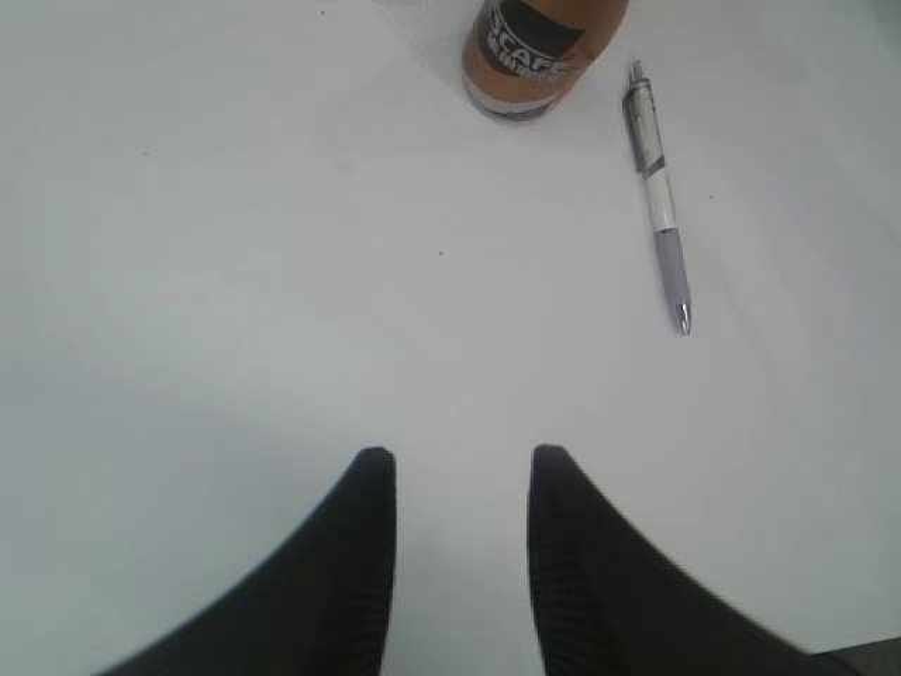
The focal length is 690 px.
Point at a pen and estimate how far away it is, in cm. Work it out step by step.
Pixel: (639, 109)
Edges: (630, 66), (686, 332)
Apparent size = sqrt((686 - 630)^2 + (332 - 66)^2) = 272 px
Physical size: about 15.0 cm
Depth = focal length * physical size / apparent size = 690 * 15.0 / 272 = 38.1 cm
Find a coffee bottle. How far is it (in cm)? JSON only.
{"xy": [530, 48], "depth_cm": 29.8}
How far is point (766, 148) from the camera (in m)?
0.396
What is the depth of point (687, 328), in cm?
36.3
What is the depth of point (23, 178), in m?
0.311
